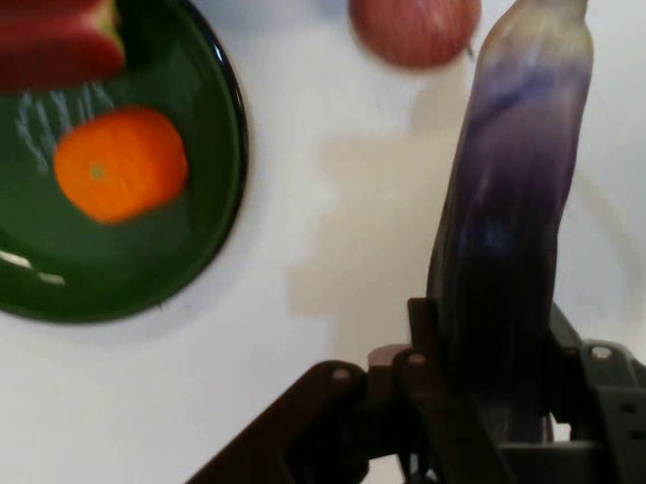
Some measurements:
If a tool sweeps the orange fruit at [120, 164] leftward in the camera image, does the orange fruit at [120, 164] get closer to the eggplant? Answer in JSON.
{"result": "no"}
If the image's left-right axis were reversed, which side of the orange fruit at [120, 164] would the eggplant be on: right or left? Answer in JSON.
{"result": "left"}
Of the orange fruit at [120, 164] and the eggplant, is the orange fruit at [120, 164] the one that isn't nearer the camera? Answer in JSON.
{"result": "yes"}
